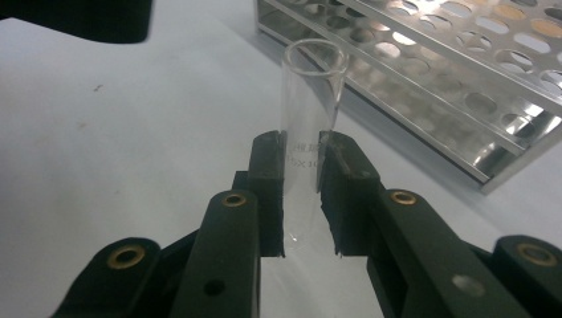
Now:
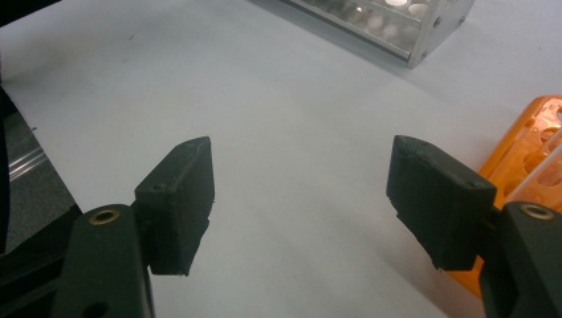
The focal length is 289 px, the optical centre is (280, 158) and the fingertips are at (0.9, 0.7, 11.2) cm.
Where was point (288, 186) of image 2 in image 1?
out of view
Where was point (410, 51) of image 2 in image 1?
[491, 175]
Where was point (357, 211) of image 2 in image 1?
out of view
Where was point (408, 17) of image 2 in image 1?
[513, 143]
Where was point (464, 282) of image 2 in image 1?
out of view
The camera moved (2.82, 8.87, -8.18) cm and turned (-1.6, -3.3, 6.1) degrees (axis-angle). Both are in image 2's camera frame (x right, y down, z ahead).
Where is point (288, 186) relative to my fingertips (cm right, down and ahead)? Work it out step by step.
Same point in image 1: out of view, so can't triangulate
Depth ≈ 20.5 cm
Right of the camera = (x − centre x) × depth / focal length = (288 − 280) × 20.5 / 289 = 0.6 cm
Down from the camera = (y − centre y) × depth / focal length = (186 − 158) × 20.5 / 289 = 2.0 cm
From the fingertips = (right, down, depth) − fingertips = (0.6, 2.0, 20.5) − (0.9, 0.7, 11.2) = (-0.3, 1.3, 9.3) cm
If I closed now, would that point be between the fingertips? no
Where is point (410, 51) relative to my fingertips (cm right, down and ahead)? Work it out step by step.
Same point in image 1: (491, 175)
Lens distortion: small
Corrected for the turn = (491, 175) rotated by (1.6, 3.3, -6.1) degrees = (518, 143)
Disparity in x = 518 − 410 = 108 px
Pixels from centre = 518 − 280 = 238 px
Depth = (focal length × move right − pixels from centre × move ahead) / disparity = (289 × 2.82 − 238 × (-8.18)) / 108 = (814.98 − (-1946.84)) / 108 = 2761.82 / 108 = 25.6 cm
Right of the camera = (x − centre x) × depth / focal length = (410 − 280) × 25.6 / 289 = 11.5 cm
Down from the camera = (y − centre y) × depth / focal length = (51 − 158) × 25.6 / 289 = -9.5 cm
From the fingertips = (right, down, depth) − fingertips = (11.5, -9.5, 25.6) − (0.9, 0.7, 11.2) = (10.6, -10.2, 14.4) cm
If I closed now, would that point be between the fingertips? no
